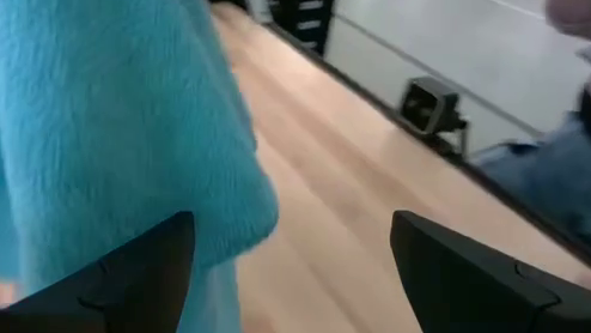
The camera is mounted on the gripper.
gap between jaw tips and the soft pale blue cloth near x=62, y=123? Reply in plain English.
From the fingertips, the distance to the soft pale blue cloth near x=62, y=123 comes to 0.066 m.
